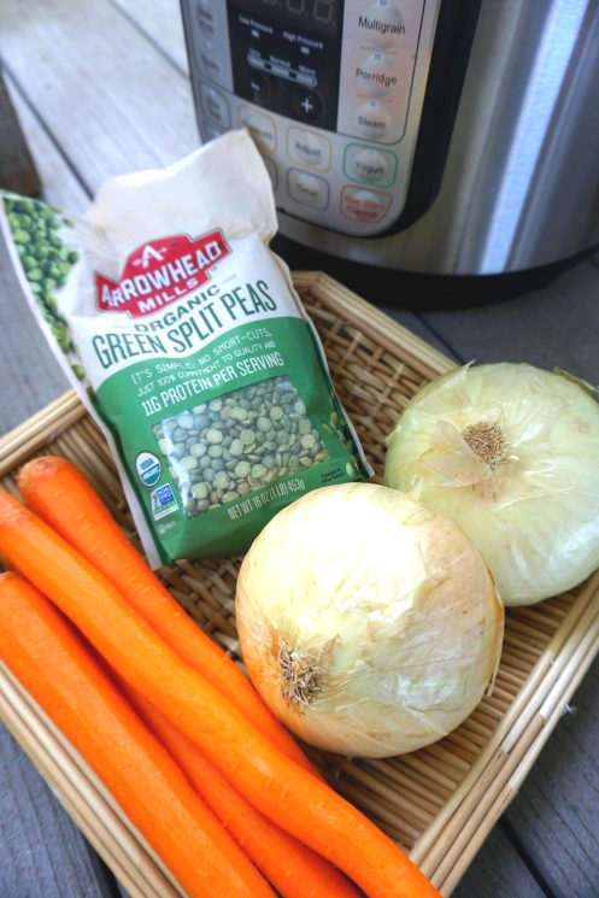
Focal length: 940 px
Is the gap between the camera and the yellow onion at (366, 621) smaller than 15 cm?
nope
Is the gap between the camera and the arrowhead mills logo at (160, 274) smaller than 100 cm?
yep
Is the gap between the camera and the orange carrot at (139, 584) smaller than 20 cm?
nope
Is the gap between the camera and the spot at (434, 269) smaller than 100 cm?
yep
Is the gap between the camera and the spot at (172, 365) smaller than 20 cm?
nope
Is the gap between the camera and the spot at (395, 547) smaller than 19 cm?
nope
